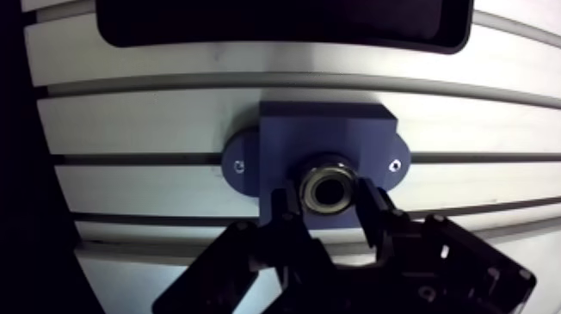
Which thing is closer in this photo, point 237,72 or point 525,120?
point 237,72

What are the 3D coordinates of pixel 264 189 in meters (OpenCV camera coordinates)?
(-0.009, 0.018, 0.186)

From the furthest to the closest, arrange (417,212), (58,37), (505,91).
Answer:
(417,212)
(505,91)
(58,37)

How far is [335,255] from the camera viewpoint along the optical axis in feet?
0.79

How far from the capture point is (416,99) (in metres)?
0.19

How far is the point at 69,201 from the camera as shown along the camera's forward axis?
0.688 feet

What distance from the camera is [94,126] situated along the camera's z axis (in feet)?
0.61

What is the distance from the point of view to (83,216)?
22.2 centimetres

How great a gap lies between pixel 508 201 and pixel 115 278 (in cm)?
34.4

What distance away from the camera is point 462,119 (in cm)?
20.1

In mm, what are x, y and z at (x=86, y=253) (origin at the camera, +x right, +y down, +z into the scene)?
(-154, 77, 222)

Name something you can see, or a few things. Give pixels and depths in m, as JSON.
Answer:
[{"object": "small screw", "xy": [239, 165], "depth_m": 0.196}, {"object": "bearing", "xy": [327, 188], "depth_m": 0.178}]

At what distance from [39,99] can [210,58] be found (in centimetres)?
12.1

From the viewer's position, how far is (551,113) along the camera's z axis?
20.3 cm

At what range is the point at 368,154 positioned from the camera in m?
0.18

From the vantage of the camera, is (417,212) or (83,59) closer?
(83,59)

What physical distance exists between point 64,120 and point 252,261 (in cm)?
15.5

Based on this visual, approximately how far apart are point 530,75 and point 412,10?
118 millimetres
